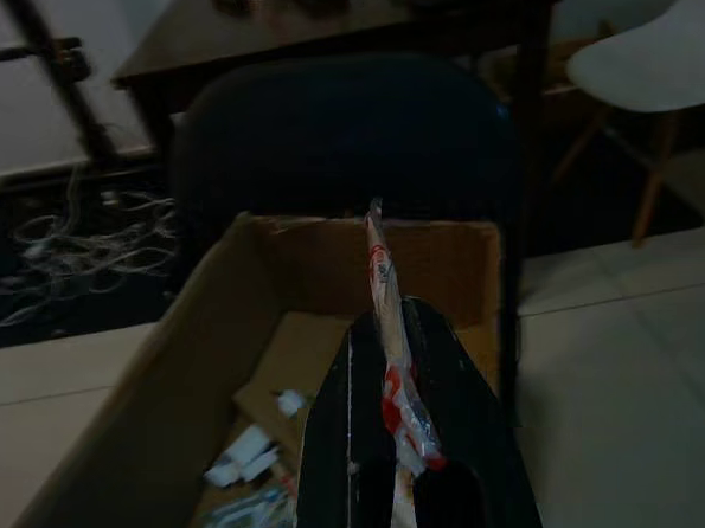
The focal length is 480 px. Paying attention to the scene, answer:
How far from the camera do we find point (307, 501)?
0.06 m

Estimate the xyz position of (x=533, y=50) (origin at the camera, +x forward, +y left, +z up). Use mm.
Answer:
(787, -304, 359)

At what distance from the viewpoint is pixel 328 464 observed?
0.06 metres

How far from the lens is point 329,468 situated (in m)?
0.06

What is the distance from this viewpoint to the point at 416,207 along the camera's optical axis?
534 millimetres

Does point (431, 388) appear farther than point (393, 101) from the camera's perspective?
No

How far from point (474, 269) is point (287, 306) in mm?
273

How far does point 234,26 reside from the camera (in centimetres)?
83.8

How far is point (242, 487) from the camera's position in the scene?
50.7 centimetres

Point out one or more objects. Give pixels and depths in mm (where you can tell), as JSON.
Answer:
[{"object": "wrapper", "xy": [384, 316], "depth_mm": 84}, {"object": "box", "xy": [212, 328]}]

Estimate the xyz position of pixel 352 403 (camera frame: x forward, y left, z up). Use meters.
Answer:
(0.070, 0.000, -0.020)

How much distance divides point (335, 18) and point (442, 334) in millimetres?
827

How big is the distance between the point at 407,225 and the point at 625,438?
67.3 cm

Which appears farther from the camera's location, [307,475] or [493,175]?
[493,175]

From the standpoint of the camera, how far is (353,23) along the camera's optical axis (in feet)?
2.52

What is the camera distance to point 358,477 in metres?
0.06

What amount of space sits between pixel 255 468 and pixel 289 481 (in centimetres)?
4.8

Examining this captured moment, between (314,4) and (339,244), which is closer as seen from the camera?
(339,244)
